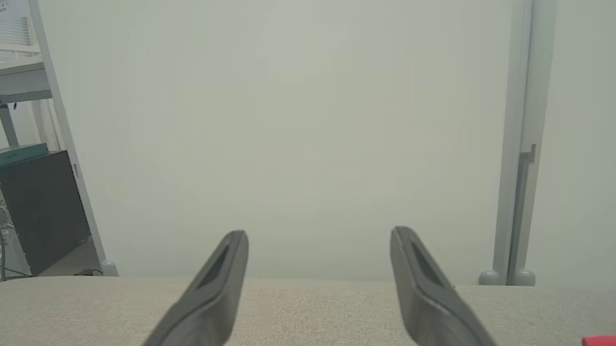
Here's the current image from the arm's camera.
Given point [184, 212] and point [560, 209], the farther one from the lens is point [184, 212].
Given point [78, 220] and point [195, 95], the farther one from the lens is point [78, 220].
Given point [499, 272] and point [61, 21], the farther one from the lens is point [61, 21].
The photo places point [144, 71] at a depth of 82.3 cm.
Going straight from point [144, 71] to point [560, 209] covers 91.7 cm.
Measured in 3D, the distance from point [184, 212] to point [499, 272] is 73.2 cm.
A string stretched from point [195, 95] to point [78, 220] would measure 145.7 cm.
